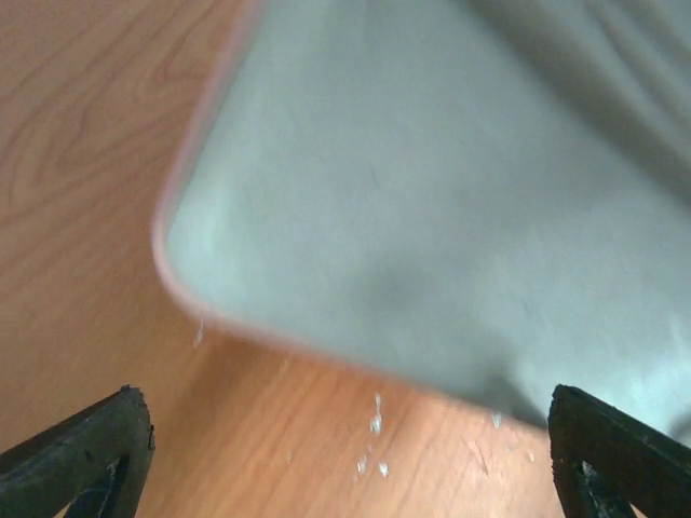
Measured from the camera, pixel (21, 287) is 5.9 inches away.
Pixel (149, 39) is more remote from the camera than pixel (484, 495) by 1.1 inches.
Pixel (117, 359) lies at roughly 6.0 inches from the camera.
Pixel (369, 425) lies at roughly 6.8 inches from the camera.
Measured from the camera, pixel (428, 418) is 7.1 inches away.
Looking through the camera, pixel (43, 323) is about 5.8 inches away.
